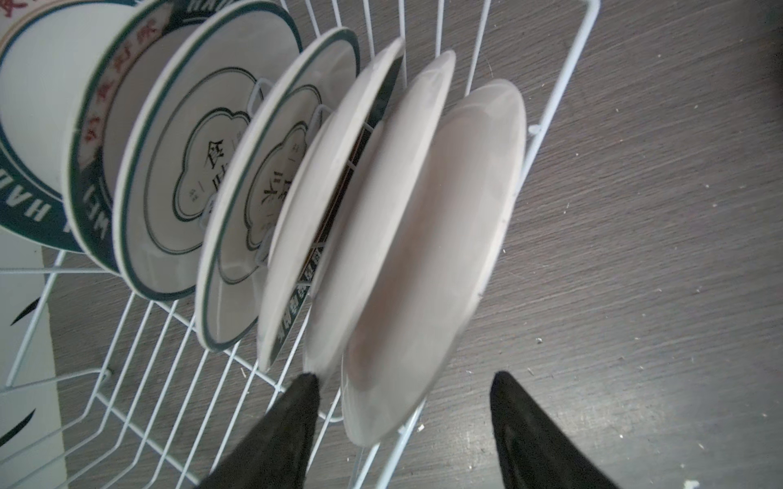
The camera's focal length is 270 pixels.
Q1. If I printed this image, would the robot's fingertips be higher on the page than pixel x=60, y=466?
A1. Yes.

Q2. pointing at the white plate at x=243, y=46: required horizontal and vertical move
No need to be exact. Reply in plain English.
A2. Slide 82 mm to the left and 106 mm up.

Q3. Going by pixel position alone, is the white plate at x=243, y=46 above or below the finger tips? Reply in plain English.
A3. The white plate at x=243, y=46 appears above the finger tips in the picture.

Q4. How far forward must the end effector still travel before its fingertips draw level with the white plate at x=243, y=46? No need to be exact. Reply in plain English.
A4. Around 109 mm to go.

